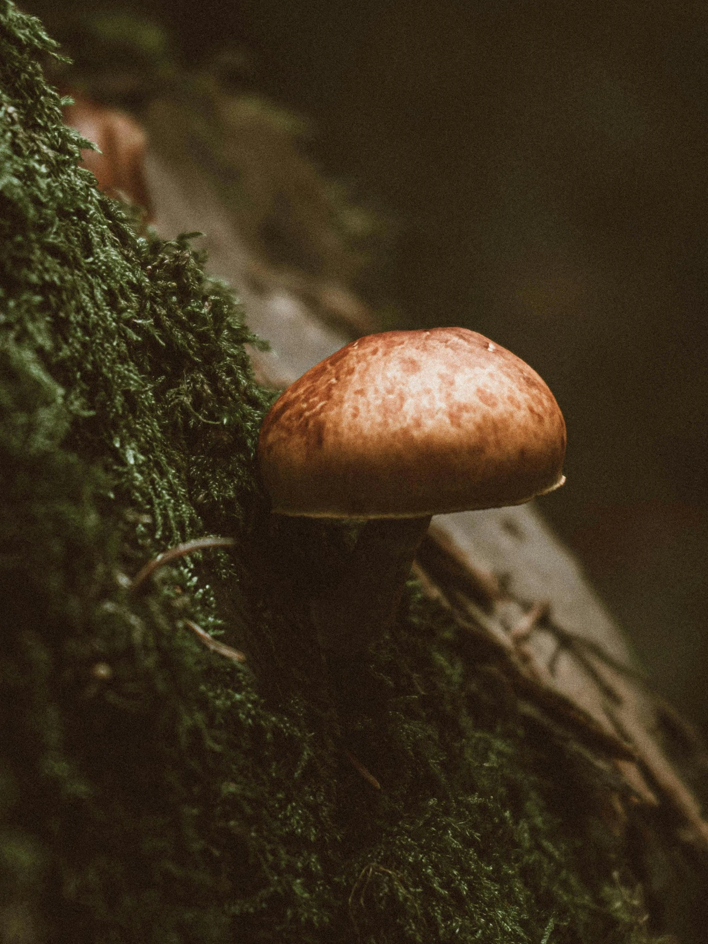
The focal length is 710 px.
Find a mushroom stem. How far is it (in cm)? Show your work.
Pixel: (368, 584)
Edge pixels: (329, 652), (410, 518)
Apparent span = √((410 − 329)² + (652 − 518)²) = 157 px
Real span ≈ 2.7 cm
Distance from the camera = focal length × real span ÷ apparent span = 710 × 2.7 ÷ 157 = 12.2 cm
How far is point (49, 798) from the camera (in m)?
0.072
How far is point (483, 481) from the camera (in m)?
0.102
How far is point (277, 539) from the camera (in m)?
0.120
